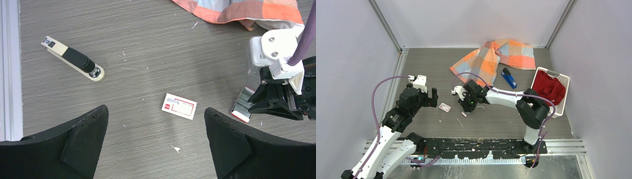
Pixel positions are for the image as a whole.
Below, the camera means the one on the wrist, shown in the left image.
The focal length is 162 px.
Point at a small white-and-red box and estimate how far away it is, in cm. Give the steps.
Pixel: (179, 106)
Edges: (164, 101), (194, 111)
Size in pixels = √((194 − 164)² + (111 − 101)²) = 32 px
True size ≈ 6.7 cm
Depth = focal length × true size / size in pixels = 162 × 6.7 / 32 = 33.9 cm
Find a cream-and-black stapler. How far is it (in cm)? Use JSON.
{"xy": [72, 59], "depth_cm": 30.8}
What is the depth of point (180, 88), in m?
0.361
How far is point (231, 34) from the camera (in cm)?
38.5
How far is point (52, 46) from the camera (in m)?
0.336
